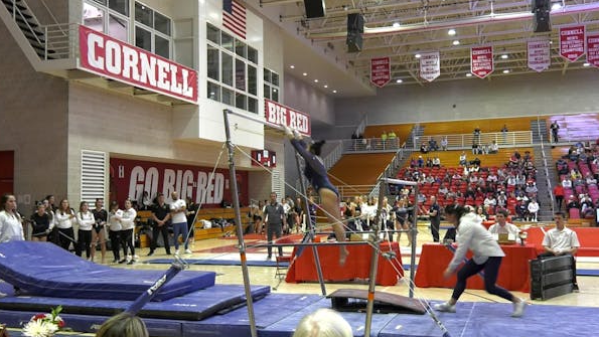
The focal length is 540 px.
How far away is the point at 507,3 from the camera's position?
22048 mm

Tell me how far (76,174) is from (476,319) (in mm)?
9914

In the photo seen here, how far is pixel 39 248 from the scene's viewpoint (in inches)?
328

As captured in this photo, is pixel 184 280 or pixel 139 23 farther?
pixel 139 23

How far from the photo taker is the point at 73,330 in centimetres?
651

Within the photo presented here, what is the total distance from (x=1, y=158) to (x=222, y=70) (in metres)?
7.11

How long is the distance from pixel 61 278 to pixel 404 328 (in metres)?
4.69

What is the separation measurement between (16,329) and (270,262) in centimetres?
644

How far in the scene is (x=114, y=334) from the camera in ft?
6.15

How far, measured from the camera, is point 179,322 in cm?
630

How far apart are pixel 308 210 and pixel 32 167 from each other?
8160mm

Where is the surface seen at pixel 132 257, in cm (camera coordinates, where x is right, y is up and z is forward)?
(-380, -201, 1220)

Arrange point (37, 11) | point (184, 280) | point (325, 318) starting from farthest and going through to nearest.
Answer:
point (37, 11)
point (184, 280)
point (325, 318)

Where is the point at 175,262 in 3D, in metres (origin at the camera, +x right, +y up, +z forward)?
(-1.24, -0.94, 5.40)

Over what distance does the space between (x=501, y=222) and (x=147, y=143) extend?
1017 cm

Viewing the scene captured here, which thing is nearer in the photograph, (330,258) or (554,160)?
(330,258)

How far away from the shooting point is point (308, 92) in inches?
1295

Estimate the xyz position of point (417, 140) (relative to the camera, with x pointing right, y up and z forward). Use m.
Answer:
(7.50, 1.80, 34.27)

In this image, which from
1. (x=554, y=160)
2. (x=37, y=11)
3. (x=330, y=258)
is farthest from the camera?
(x=554, y=160)

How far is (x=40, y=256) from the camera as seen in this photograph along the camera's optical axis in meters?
8.15

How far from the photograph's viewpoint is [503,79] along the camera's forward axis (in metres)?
35.7

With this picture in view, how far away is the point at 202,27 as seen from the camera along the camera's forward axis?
16.1 m

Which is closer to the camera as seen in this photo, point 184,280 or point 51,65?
point 184,280
